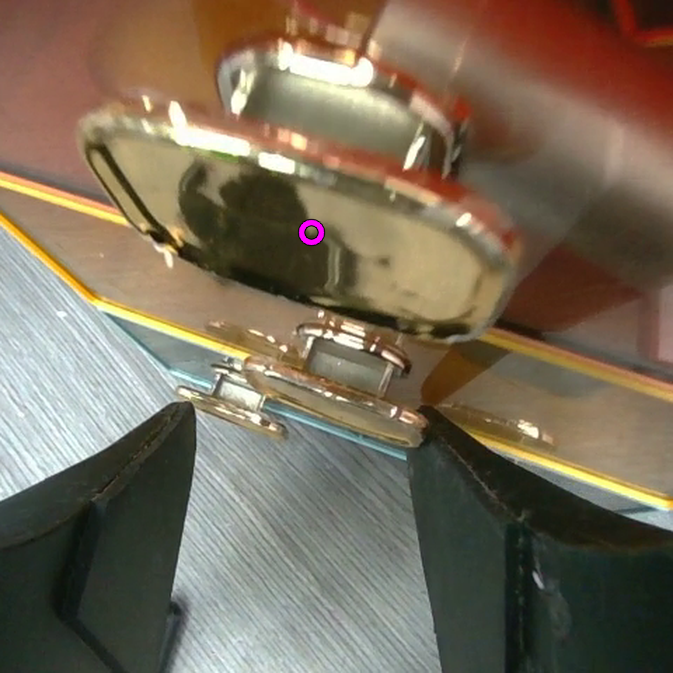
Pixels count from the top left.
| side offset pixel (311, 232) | right: 0.003 metres |
